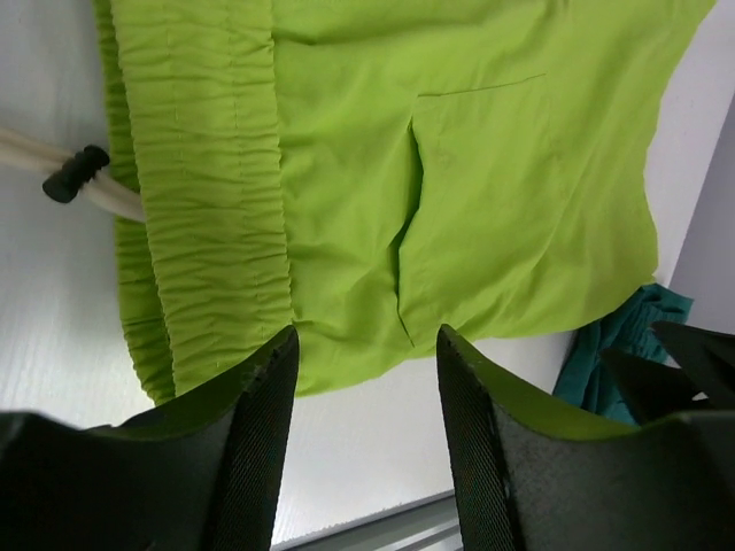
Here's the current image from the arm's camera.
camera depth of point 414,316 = 11.0 in
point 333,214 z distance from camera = 8.6 in
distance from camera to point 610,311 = 18.3 in
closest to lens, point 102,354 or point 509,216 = point 102,354
